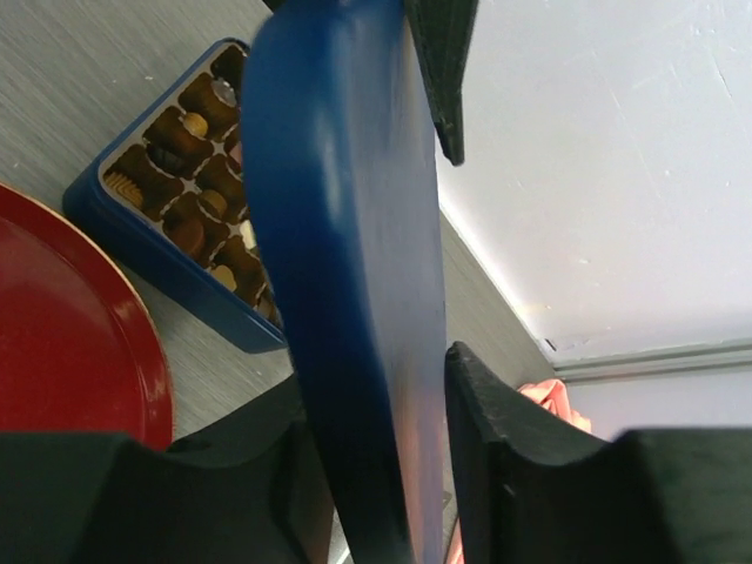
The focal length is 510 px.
<question>To keep the part of the plate located at (38, 355) in the shot while discarding one half, left or right, which half goes?</question>
<answer>right</answer>
<question>Which half, top or bottom, does the plate located at (38, 355) occupy after the frame is given a three-quarter turn clockwise?</question>
<answer>bottom</answer>
